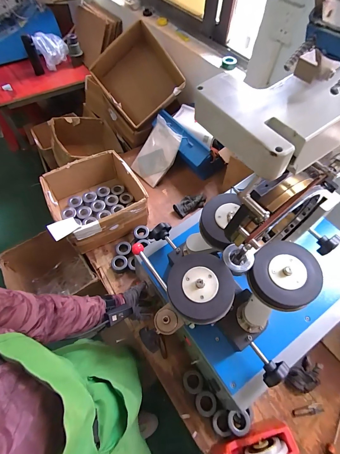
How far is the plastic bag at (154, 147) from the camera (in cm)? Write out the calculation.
Edges: (170, 128), (143, 180)
Physical size ≈ 27.7 cm
Size in the image = √((170 - 143)² + (180 - 128)²) = 59 px
Focal length ≈ 240 px
Distance from the camera = focal length × physical size / size in the image = 240 × 27.7 / 59 = 112.7 cm
